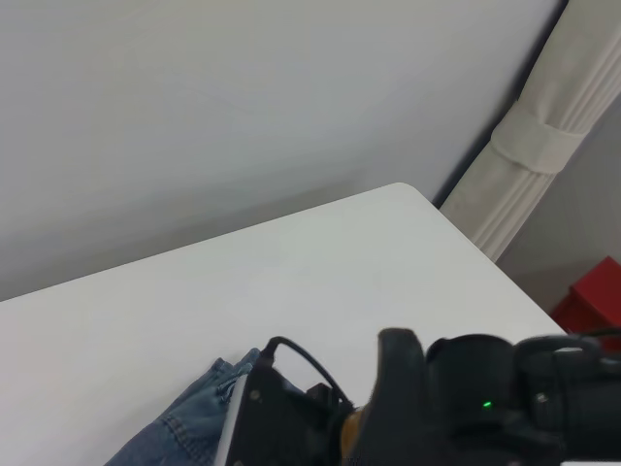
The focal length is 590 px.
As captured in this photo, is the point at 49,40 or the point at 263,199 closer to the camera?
the point at 49,40

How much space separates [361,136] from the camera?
1.023m

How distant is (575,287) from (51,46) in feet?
4.191

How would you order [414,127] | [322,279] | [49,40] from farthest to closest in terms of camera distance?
[414,127], [322,279], [49,40]

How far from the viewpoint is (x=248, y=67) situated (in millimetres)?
738

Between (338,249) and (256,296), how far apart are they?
6.46 inches

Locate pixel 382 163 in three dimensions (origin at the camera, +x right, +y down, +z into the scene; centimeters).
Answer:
(12.6, -14.7, 114.6)

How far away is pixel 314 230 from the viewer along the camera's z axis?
0.868 metres

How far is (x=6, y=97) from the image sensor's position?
0.572 meters

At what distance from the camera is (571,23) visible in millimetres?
1085

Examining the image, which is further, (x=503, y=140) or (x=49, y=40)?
(x=503, y=140)

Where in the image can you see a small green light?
[487,404]

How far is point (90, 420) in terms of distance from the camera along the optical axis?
0.568 m

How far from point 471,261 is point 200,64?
1.673ft

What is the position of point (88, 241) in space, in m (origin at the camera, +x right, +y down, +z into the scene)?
(-0.301, 0.002, 0.789)

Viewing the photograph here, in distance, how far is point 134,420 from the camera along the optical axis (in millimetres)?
582

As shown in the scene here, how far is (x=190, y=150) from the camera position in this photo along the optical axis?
78.5 centimetres

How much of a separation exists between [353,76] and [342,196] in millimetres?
309
